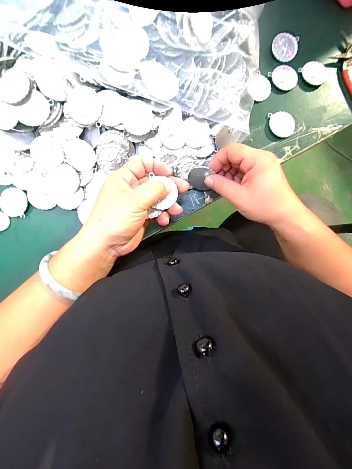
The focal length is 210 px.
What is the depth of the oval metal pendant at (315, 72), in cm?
30.7
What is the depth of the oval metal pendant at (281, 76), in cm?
30.5
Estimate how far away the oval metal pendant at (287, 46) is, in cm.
30.5
